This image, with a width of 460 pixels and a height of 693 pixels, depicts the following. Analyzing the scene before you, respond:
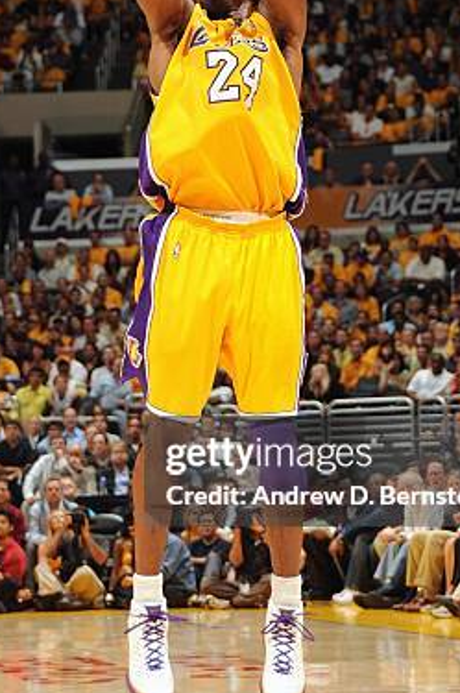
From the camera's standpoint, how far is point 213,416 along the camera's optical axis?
577 inches

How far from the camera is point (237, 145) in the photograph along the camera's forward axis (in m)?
5.77

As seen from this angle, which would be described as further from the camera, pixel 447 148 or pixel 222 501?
pixel 447 148

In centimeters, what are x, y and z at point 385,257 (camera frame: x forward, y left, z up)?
(2037, -172, 98)

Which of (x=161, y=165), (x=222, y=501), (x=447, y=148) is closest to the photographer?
(x=161, y=165)

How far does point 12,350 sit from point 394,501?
6.53m

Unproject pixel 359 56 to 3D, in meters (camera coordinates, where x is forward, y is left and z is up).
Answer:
(26.42, -1.87, 4.18)

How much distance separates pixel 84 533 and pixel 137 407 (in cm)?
231

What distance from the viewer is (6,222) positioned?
25927 mm

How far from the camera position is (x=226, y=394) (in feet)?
52.9

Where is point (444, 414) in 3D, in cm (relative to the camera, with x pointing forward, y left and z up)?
(1460, -170, -54)

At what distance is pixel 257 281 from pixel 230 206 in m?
0.26

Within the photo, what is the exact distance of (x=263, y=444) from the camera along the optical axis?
580 cm

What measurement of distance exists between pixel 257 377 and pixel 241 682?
456 centimetres

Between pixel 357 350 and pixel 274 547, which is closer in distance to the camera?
pixel 274 547

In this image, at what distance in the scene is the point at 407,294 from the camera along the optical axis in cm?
1974

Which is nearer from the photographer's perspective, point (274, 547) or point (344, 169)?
point (274, 547)

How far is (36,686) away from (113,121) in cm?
1785

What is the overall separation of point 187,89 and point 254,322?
0.77 meters

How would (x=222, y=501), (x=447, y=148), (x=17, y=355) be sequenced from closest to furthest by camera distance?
(x=222, y=501), (x=17, y=355), (x=447, y=148)

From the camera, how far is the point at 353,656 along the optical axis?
1126 cm

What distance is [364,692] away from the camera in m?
9.68

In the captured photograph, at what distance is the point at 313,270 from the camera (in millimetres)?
20295
